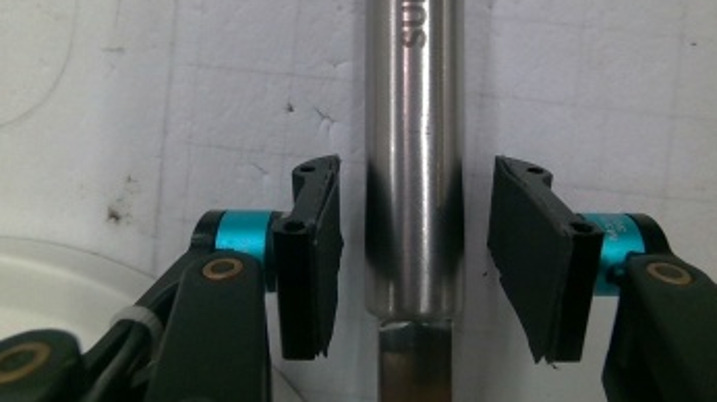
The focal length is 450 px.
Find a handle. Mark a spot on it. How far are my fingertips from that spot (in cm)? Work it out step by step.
Where the fingertips would meet: at (411, 201), depth ≈ 11.4 cm
Handle: at (411, 79), depth ≈ 9.8 cm
Ahead = object depth − fingertip depth = 9.8 − 11.4 = -1.6 cm
Right of the fingertips ≈ -0.1 cm
Down from the fingertips ≈ -2.8 cm
Total distance = √(ahead² + right² + down²) = √((-1.6)² + (-0.1)² + (-2.8)²) = 3.2 cm
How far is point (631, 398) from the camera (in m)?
0.065
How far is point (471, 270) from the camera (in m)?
0.114
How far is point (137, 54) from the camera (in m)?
0.114
